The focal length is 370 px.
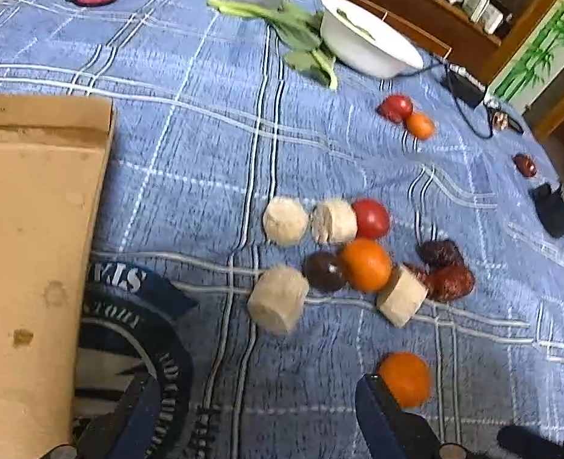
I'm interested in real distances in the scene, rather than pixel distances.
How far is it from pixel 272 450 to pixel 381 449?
0.099 meters

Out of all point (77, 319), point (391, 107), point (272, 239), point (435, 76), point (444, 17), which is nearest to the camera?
point (77, 319)

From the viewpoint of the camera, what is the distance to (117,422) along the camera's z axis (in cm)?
8.0

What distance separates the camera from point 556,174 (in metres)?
0.548

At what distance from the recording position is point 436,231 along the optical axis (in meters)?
0.299

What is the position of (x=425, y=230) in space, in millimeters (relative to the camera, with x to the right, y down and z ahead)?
(121, -2, 300)

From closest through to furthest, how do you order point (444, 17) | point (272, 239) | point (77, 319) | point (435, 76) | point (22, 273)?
point (77, 319)
point (22, 273)
point (272, 239)
point (435, 76)
point (444, 17)

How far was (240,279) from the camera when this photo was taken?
0.209 meters

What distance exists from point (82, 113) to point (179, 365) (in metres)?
0.164

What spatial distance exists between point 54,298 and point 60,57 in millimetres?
234

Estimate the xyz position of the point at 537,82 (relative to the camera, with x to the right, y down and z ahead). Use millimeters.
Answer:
(822, -506, 932)

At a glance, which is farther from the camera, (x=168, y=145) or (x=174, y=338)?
(x=168, y=145)

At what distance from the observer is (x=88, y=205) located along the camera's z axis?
199mm

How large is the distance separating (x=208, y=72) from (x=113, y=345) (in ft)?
0.837

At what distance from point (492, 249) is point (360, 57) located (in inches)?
10.12

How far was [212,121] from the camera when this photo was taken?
278 millimetres

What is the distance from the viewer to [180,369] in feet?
0.547

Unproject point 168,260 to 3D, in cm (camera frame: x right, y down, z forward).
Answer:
(-6.3, 1.6, 20.0)

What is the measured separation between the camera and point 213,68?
32.3cm

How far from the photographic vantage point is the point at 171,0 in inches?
15.71

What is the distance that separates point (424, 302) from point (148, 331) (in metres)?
0.191

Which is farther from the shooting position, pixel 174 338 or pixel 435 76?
pixel 435 76

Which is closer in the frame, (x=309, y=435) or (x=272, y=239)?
(x=309, y=435)
